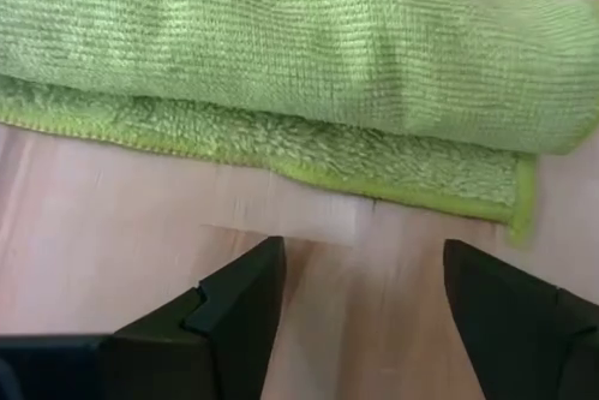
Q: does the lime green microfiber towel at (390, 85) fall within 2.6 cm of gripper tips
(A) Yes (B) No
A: (B) No
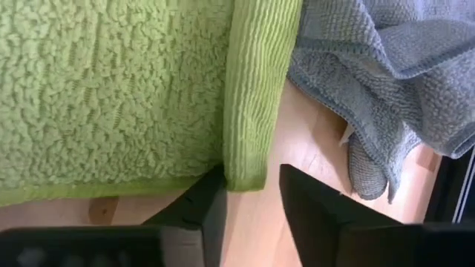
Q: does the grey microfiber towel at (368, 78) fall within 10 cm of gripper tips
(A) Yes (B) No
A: (A) Yes
